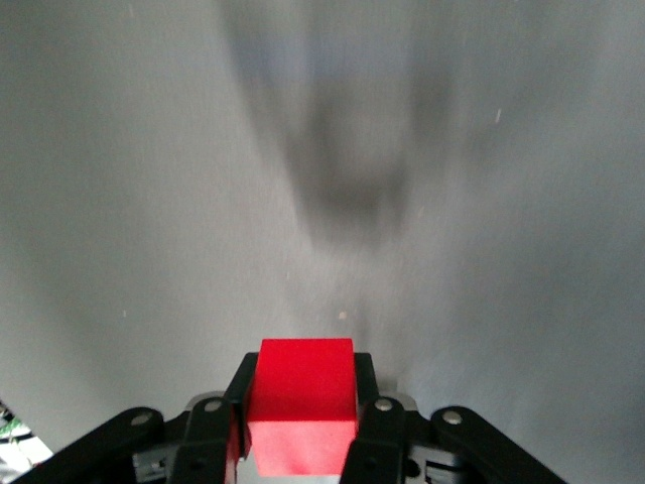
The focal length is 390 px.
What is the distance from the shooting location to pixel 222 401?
0.397ft

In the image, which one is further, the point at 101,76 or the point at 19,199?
the point at 19,199

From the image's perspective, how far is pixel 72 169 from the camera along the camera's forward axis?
19.1 centimetres

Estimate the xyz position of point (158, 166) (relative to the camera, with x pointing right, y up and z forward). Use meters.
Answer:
(-0.080, 0.037, 0.186)

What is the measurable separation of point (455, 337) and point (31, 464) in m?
0.414

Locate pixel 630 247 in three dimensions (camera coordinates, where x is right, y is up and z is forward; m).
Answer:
(0.144, -0.002, 0.182)

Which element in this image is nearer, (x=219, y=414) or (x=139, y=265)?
(x=219, y=414)

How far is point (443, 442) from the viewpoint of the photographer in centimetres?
10.3

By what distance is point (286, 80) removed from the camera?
0.157 m

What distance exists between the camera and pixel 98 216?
0.206 meters

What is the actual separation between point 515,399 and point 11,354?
1.159ft

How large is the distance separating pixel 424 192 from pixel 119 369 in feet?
0.812

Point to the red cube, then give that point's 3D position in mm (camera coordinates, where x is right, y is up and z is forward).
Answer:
(303, 402), at (-7, -49, 121)

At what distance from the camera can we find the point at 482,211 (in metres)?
0.180

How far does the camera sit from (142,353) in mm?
266

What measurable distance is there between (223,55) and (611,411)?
0.302 meters

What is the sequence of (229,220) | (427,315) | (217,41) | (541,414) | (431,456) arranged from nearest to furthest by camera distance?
(431,456) < (217,41) < (229,220) < (427,315) < (541,414)

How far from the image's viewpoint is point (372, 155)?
0.171 meters
